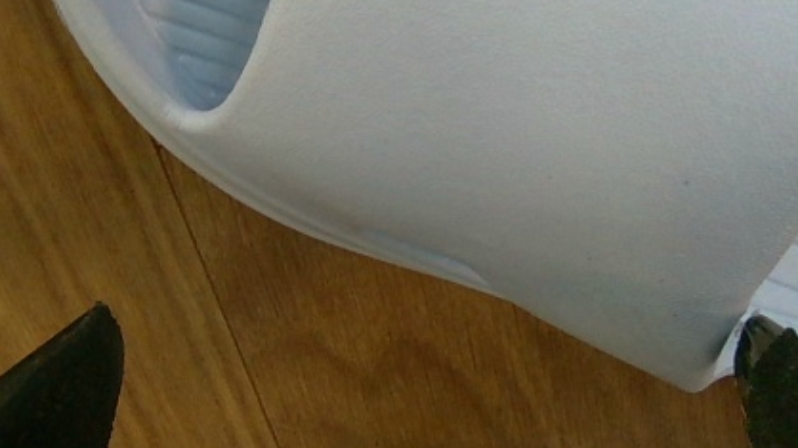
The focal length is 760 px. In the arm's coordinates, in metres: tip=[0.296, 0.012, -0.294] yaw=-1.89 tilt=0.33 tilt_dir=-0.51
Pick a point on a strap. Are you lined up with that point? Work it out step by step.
Strap: at (567, 31)
Going straight down, the gripper lands at: (406, 291)
Offset right in the image ~ 0.014 m
Offset up in the image ~ 0.040 m
Image right, in the arm's axes = (cos(yaw), sin(yaw)) = (cos(-1.89), sin(-1.89)) = (-0.314, -0.949)
Image up, in the arm's axes = (-sin(yaw), cos(yaw)) = (0.949, -0.314)
Move = offset right * image right + offset up * image up = 0.014 * (-0.314, -0.949) + 0.040 * (0.949, -0.314) = (0.034, -0.026) m
New position = tip + move = (0.296, 0.012) + (0.034, -0.026) = (0.330, -0.014) m
Distance to move = sqrt(0.034**2 + (-0.026)**2) = 0.043 m
Lined up (within 0.02 m)? 0.043 >= 0.02, so no
